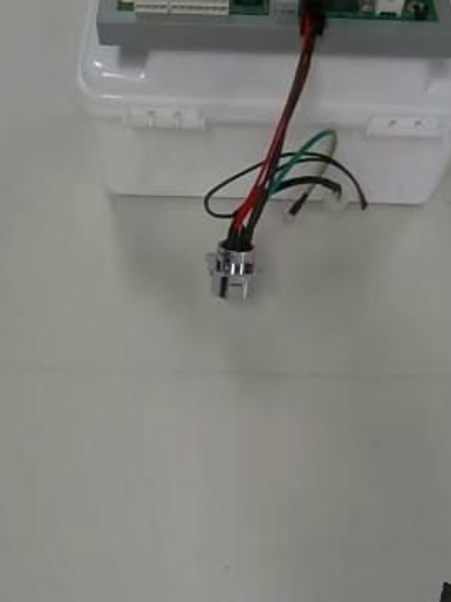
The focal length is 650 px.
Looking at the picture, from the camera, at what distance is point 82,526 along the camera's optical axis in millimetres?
352

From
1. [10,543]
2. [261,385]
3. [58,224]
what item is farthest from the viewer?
[58,224]

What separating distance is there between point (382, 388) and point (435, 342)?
0.051 meters

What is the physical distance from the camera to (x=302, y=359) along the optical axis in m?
0.411

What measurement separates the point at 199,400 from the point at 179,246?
0.382ft

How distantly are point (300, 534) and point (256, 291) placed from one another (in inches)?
6.29

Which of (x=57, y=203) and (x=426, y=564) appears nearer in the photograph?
(x=426, y=564)

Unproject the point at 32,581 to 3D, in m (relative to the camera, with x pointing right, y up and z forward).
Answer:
(-0.101, -0.147, 0.336)

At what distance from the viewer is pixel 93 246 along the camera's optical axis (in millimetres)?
451

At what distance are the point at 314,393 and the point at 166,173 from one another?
0.583 ft

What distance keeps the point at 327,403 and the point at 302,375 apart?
0.023m

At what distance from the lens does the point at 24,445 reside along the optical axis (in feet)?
1.228

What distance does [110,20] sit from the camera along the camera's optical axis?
1.124 feet

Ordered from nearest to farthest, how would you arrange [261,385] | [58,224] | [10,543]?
[10,543]
[261,385]
[58,224]

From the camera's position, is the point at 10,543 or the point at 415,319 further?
the point at 415,319

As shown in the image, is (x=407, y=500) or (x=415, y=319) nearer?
(x=407, y=500)

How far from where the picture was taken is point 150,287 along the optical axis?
1.425ft

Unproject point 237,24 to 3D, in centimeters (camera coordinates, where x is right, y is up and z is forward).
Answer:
(0.7, 14.6, 34.6)

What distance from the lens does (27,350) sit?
1.332 feet

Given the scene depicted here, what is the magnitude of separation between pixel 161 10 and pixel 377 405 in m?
0.257

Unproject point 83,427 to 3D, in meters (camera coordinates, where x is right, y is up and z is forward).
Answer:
(-0.083, -0.075, 0.382)

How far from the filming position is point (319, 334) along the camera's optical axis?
1.381ft

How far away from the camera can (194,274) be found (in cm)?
44.2
